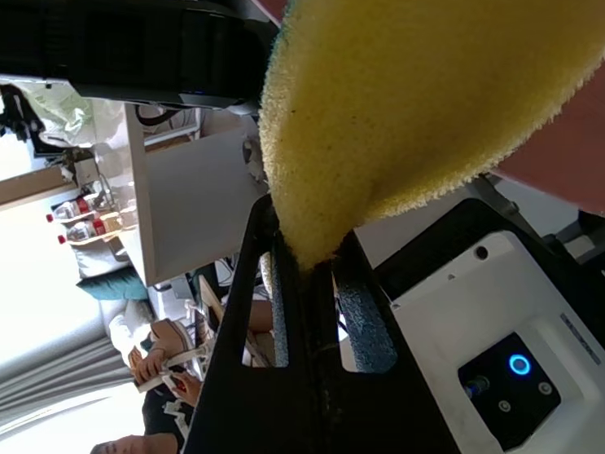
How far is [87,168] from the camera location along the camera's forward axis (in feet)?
5.695

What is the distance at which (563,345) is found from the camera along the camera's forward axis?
37.1cm

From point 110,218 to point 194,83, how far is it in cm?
141.2

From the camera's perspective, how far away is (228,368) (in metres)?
0.088

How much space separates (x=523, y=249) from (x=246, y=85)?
0.831 feet

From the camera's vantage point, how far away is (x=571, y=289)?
1.446 feet

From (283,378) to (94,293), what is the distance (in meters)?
3.939

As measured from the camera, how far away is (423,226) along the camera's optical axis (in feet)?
1.502

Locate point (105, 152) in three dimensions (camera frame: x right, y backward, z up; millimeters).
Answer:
(-613, -1568, 230)

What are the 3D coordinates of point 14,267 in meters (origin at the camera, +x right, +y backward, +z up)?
(-2.063, -3.531, -0.290)

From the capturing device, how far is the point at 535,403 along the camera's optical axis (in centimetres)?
42.5

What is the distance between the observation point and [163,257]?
1696 millimetres

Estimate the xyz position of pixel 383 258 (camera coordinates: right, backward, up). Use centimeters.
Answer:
(7.1, -47.6, -2.8)

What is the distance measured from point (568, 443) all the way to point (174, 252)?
1.539 m

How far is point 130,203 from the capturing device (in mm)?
1492

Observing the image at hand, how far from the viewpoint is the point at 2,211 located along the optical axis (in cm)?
325.8

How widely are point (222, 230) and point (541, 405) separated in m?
1.518

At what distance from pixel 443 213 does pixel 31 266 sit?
379.8 cm
